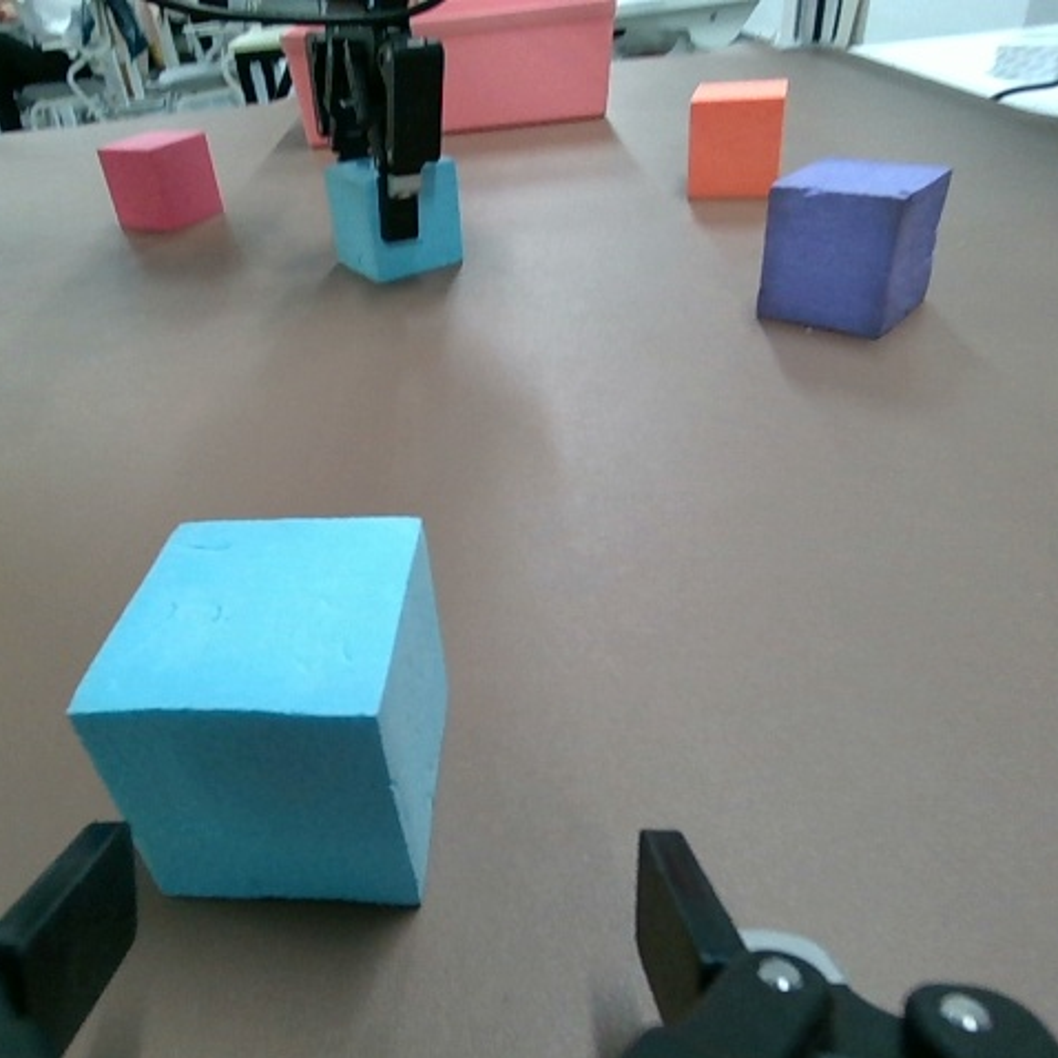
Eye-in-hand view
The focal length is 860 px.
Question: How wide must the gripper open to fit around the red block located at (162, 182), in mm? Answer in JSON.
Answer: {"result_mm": 84}

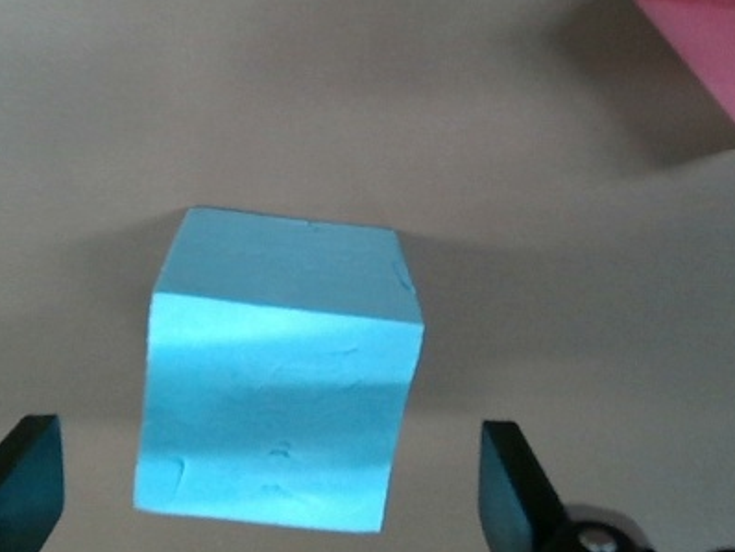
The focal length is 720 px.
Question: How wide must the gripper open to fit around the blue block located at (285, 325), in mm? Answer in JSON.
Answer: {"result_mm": 59}

